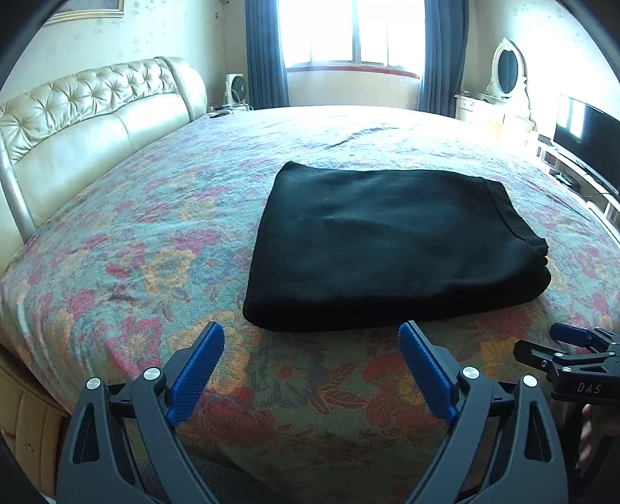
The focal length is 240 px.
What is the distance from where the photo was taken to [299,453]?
0.347 feet

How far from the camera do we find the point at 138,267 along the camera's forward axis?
232 millimetres

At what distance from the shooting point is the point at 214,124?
100.7 cm

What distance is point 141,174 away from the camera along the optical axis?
1.713 ft

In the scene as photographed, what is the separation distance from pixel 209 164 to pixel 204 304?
1.398ft

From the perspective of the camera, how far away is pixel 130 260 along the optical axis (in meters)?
0.242

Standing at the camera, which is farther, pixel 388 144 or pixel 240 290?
pixel 388 144

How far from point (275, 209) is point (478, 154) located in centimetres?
72.6

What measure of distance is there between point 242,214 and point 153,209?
0.199 metres

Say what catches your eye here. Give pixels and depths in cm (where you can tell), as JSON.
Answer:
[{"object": "dark TV screen", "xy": [589, 144]}, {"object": "cream tufted headboard", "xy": [85, 116]}, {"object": "oval mirror", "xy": [508, 74]}, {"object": "flowered bedspread", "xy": [155, 248], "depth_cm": 25.7}, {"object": "black pants", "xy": [391, 244], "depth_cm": 17.5}]

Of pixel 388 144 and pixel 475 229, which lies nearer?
pixel 475 229

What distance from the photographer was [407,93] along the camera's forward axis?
229.5cm

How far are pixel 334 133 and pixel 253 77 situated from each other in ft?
8.237

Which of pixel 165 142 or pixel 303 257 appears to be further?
pixel 165 142

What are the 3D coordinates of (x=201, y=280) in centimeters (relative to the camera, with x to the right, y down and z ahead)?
(-10.7, 2.1, 21.3)

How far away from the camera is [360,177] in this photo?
0.856 ft

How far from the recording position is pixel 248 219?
292 mm

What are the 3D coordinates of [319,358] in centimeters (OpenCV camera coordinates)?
(0.6, 6.8, 15.3)
